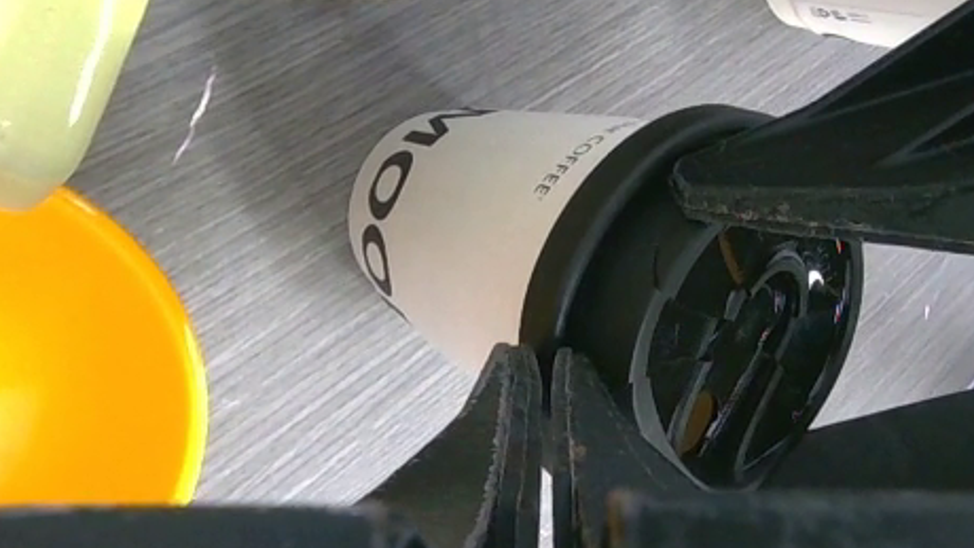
In the left-right direction, how far is the orange bowl @ (17, 339) from the fingers (m)?
=> 0.106 meters to the left.
Approach-axis distance from fingertips to the orange bowl @ (17, 339), please. I need it in m.
=> Approx. 0.013 meters.
Along the line the hand is pointing, how far ahead of the fingertips does the white paper cup @ (464, 233) lie (m)?
=> Approx. 0.035 meters.
Relative to my fingertips, how far to the side is the white paper cup @ (464, 233) (m)?
=> 0.016 meters to the left.
